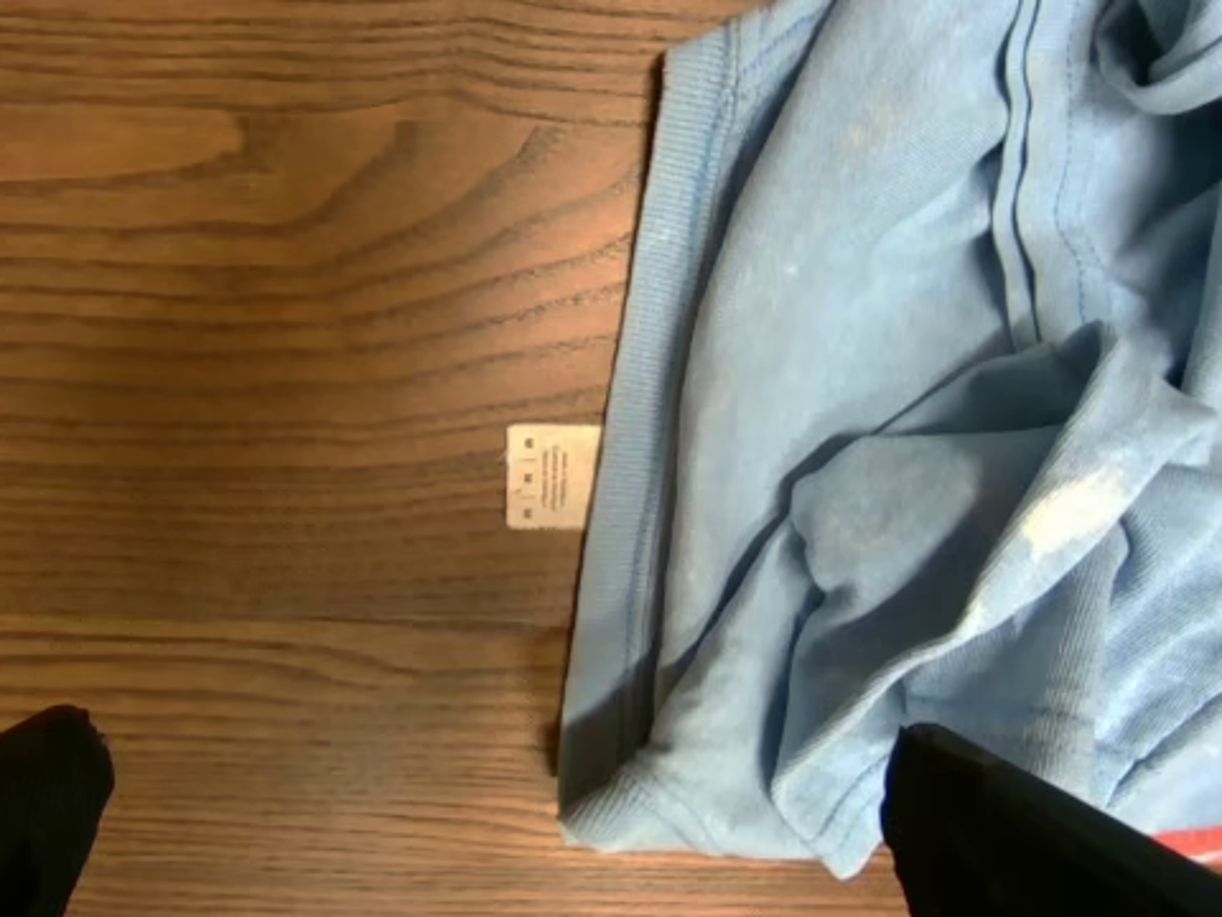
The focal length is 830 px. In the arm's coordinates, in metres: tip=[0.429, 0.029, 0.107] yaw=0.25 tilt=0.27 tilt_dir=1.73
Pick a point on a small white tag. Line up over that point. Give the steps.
Small white tag: at (548, 449)
Where the gripper would land: (481, 512)
Gap right in the image ≈ 0.017 m
Gap up in the image ≈ 0.016 m
Image right, in the arm's axes = (cos(yaw), sin(yaw)) = (cos(0.25), sin(0.25)) = (0.969, 0.247)
Image up, in the arm's axes = (-sin(yaw), cos(yaw)) = (-0.247, 0.969)
Move = gap right × image right + gap up × image up = 0.017 × (0.969, 0.247) + 0.016 × (-0.247, 0.969) = (0.013, 0.020) m
New position = tip + move = (0.429, 0.029) + (0.013, 0.020) = (0.442, 0.049) m
Length of the move = √(0.013² + 0.020²) = 0.024 m
Lined up already (within 0.02 m)? 0.024 ≥ 0.02, so no
